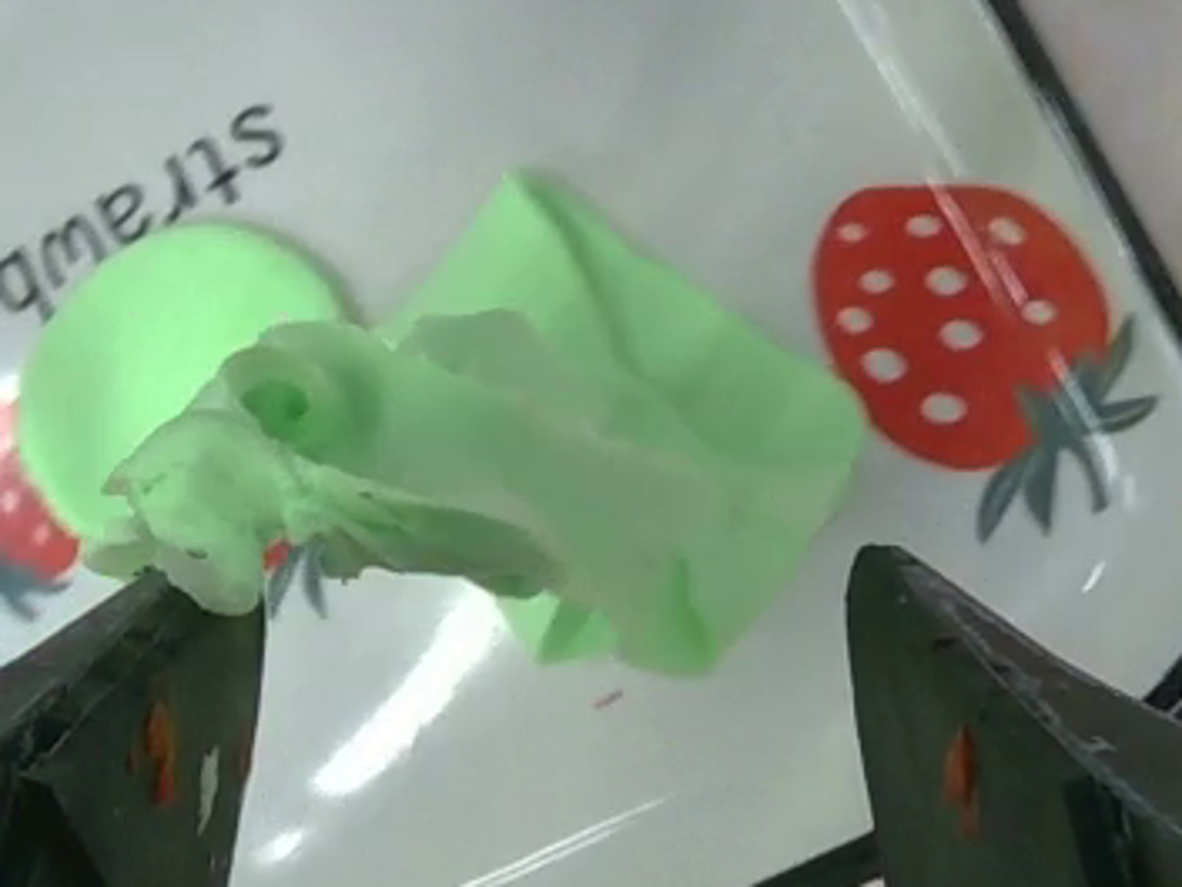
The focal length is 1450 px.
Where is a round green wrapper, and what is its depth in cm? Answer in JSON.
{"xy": [202, 282], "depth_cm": 26.8}
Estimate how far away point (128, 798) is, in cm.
10.5
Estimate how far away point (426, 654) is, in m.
0.26
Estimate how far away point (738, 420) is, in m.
0.25
